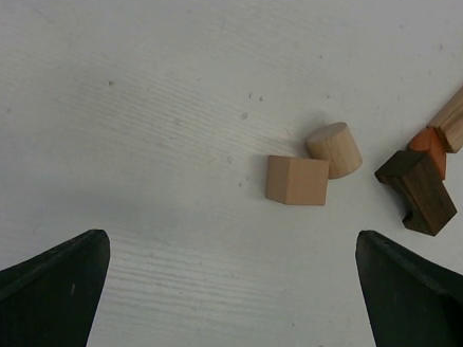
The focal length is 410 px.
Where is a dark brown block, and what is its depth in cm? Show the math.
Position in the image: (409, 171)
Endpoints: (395, 153), (440, 229)
Size in the image = sqrt((440 - 395)^2 + (229 - 153)^2) = 88 px
Real size: about 6.7 cm
Distance from the camera = focal length * real size / size in the image = 410 * 6.7 / 88 = 31.2 cm
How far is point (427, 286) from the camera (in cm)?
8.9
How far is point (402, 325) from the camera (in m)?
0.104
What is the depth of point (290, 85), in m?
0.281
